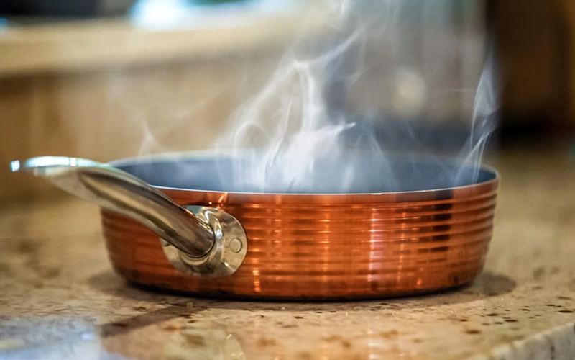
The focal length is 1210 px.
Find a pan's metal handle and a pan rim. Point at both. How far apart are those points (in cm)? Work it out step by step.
Pan's metal handle: at (152, 210), depth ≈ 64.1 cm
Pan rim: at (394, 155), depth ≈ 87.3 cm
Gap in the image plane ≈ 15.3 cm
Depth gap = 87.3 - 64.1 = 23.2 cm
Total distance = √(gap in the image plane² + depth gap²) = √(15.3² + 23.2²) = 27.8 cm
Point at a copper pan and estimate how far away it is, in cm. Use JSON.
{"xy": [286, 226], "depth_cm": 67.5}
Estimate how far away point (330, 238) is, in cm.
67.5
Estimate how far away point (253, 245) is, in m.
0.680
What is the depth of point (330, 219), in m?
0.673
